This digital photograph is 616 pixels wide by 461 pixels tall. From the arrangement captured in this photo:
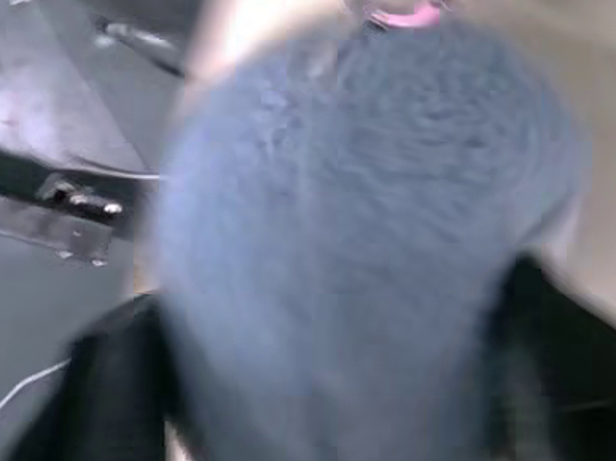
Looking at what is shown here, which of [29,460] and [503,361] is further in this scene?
[503,361]

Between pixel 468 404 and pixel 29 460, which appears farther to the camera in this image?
pixel 468 404

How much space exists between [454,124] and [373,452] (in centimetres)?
4.3

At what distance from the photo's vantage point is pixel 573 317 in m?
0.078

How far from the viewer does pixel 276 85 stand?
8.7 cm

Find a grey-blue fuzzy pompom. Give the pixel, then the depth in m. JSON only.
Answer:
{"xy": [355, 271], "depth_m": 0.079}

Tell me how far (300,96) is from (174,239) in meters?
0.026

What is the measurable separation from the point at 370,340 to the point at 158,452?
3.0 cm

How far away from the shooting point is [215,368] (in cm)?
8.2

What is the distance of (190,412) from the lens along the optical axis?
3.35 inches

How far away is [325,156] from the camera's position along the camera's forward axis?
8.0cm

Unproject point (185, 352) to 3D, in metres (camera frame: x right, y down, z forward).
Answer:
(-0.017, 0.017, 0.084)

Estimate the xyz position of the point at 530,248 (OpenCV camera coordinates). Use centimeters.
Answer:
(2.9, 0.3, 8.8)

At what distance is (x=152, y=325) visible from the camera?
0.085m

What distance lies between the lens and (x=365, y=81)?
3.35 inches

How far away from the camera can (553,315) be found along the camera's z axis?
79 millimetres
